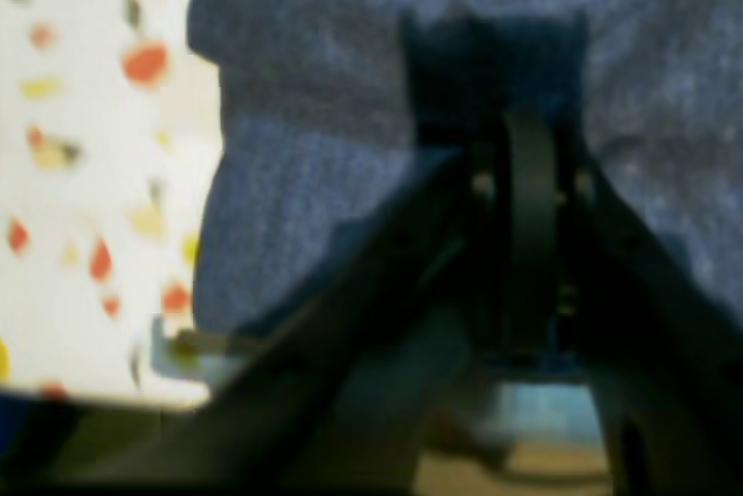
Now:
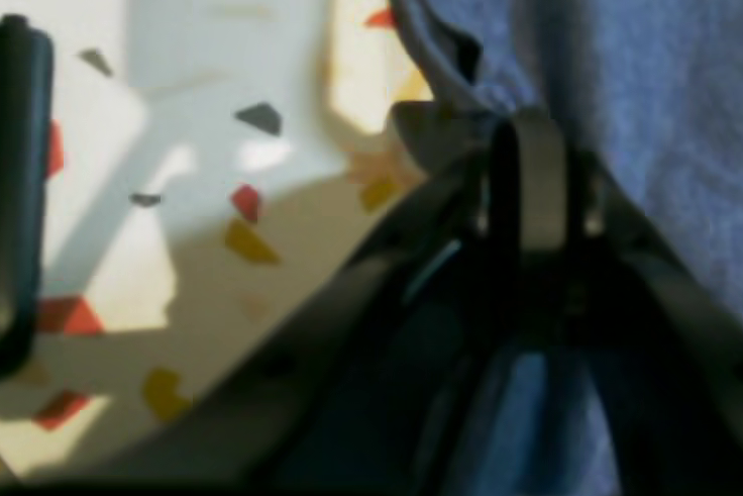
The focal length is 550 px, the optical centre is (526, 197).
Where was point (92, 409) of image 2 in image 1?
out of view
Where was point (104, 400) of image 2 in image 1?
out of view
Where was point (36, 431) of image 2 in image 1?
out of view
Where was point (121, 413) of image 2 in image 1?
out of view
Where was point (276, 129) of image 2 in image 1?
out of view
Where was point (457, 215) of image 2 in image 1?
on the gripper
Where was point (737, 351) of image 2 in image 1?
on the gripper
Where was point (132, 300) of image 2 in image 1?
out of view
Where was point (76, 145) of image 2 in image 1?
out of view
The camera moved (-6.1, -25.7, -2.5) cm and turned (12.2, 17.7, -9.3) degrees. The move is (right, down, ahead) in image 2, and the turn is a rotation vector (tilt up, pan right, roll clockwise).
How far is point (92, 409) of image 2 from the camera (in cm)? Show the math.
In image 1: out of view, so can't triangulate
Depth ≈ 12.6 cm
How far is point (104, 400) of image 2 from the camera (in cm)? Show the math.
In image 1: out of view, so can't triangulate
Depth ≈ 12.6 cm
